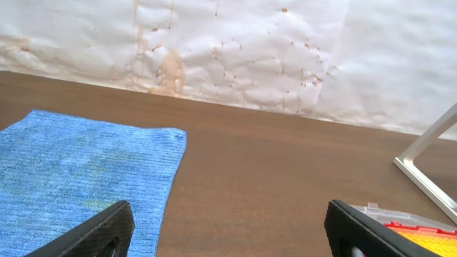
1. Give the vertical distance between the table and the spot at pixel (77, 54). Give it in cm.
Approximately 6.9 cm.
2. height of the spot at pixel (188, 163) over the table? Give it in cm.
Approximately 0.0 cm.
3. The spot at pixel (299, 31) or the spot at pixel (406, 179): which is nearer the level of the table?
The spot at pixel (406, 179).
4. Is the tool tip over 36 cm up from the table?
No.
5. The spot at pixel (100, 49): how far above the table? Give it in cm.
Approximately 9.1 cm.
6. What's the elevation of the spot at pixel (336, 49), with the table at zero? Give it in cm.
Approximately 18.5 cm.
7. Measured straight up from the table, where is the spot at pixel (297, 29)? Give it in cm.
Approximately 21.1 cm.
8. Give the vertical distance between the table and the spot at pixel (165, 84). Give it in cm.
Approximately 2.6 cm.
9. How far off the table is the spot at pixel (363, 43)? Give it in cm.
Approximately 20.8 cm.
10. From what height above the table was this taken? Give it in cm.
Approximately 25.2 cm.
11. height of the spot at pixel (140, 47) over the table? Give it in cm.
Approximately 11.0 cm.
